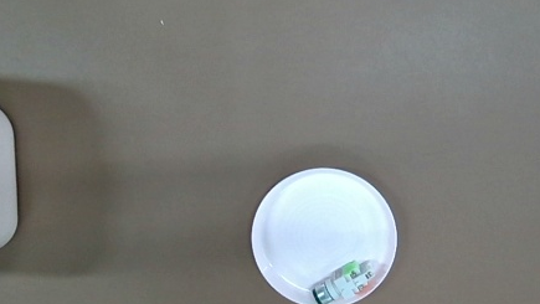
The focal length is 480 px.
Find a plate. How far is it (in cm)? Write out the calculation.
Location: (323, 219)
Edges: (252, 238), (396, 238)
Apparent span = 396 - 252 = 144 px
Actual span ~ 18.5 cm
Depth = focal length * actual span / apparent span = 480 * 18.5 / 144 = 61.7 cm
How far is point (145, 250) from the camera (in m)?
0.633
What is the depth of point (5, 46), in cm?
59.2
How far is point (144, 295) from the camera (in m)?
0.643
